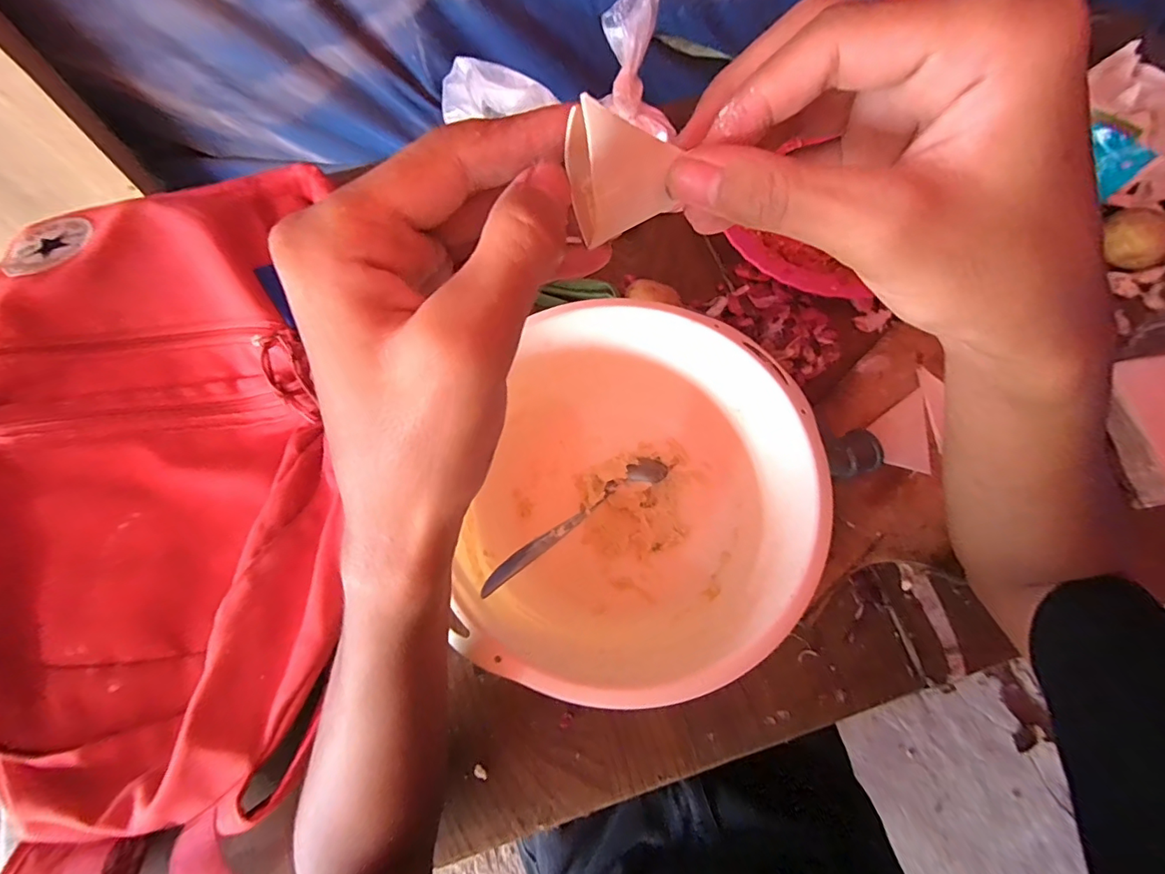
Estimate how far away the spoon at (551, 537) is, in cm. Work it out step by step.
Edges: (480, 590), (669, 465)
True size across the view ~ 15.6 cm
Size in pixels = sqrt((669 - 480)**2 + (590 - 465)**2) = 227 px
Focal length ~ 490 px
Depth = focal length * true size / size in pixels = 490 * 15.6 / 227 = 33.7 cm
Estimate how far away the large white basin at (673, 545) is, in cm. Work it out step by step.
Edges: (635, 300), (635, 709)
True size across the view ~ 28.5 cm
Size in pixels = 709 - 300 = 409 px
Depth = focal length * true size / size in pixels = 490 * 28.5 / 409 = 34.1 cm
